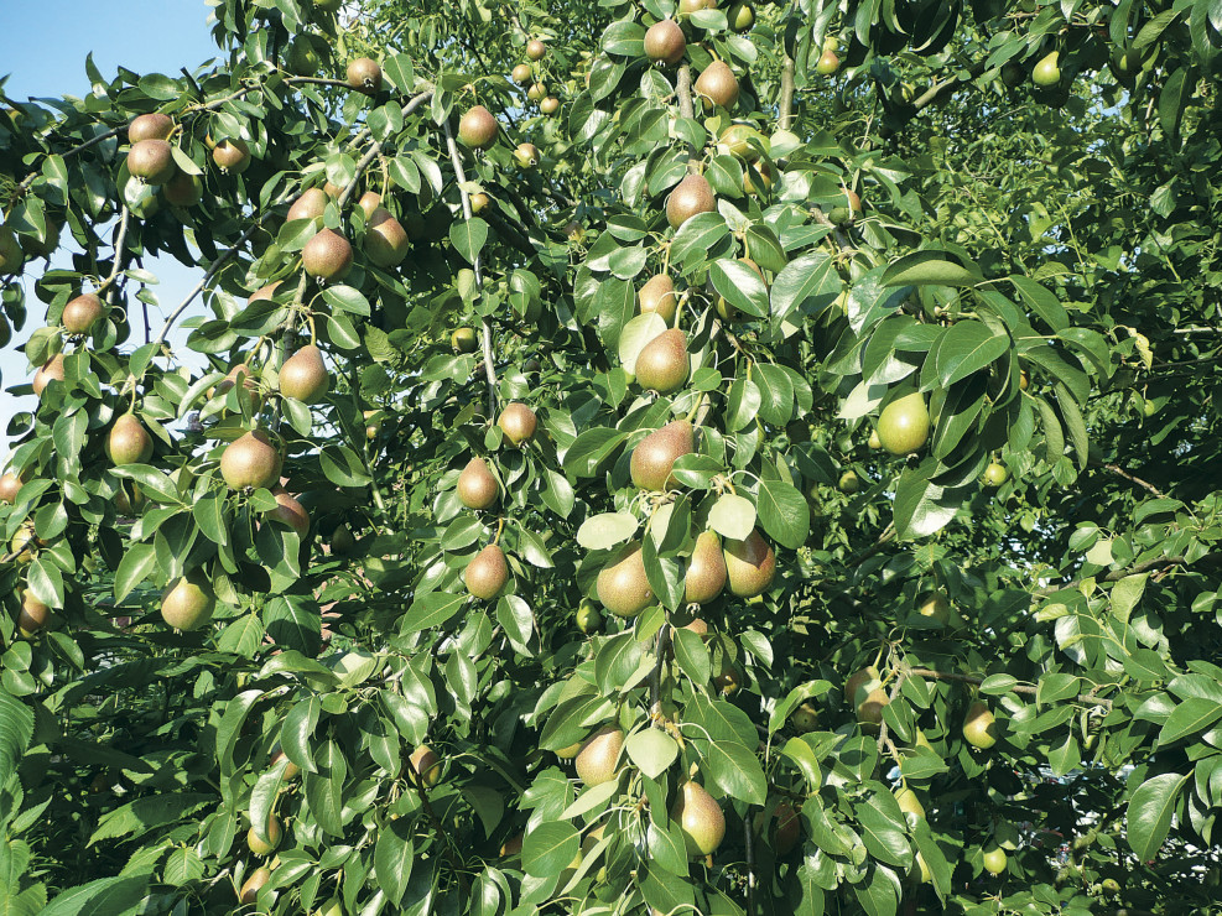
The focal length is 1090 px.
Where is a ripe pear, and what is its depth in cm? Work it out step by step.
Position in the image: (624, 582)
Opposite edges: (623, 617), (629, 541)
Size in pixels = sqrt((629 - 623)^2 + (617 - 541)^2) = 76 px
Actual size: about 7.0 cm
Distance from the camera = focal length * actual size / size in pixels = 1090 * 7.0 / 76 = 100.4 cm
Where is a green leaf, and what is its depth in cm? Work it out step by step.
Position in the image: (394, 859)
Opposite edges: (393, 904), (395, 821)
Size in pixels = sqrt((395 - 393)^2 + (904 - 821)^2) = 83 px
Actual size: about 8.3 cm
Distance from the camera = focal length * actual size / size in pixels = 1090 * 8.3 / 83 = 109.0 cm
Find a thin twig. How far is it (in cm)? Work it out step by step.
Position in the image: (478, 276)
Opposite edges: (446, 120), (495, 417)
Size in pixels = sqrt((495 - 446)^2 + (417 - 120)^2) = 301 px
Actual size: about 36.1 cm
Distance from the camera = focal length * actual size / size in pixels = 1090 * 36.1 / 301 = 130.7 cm
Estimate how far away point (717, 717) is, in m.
0.96
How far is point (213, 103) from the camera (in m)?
1.41
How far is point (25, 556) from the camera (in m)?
1.28
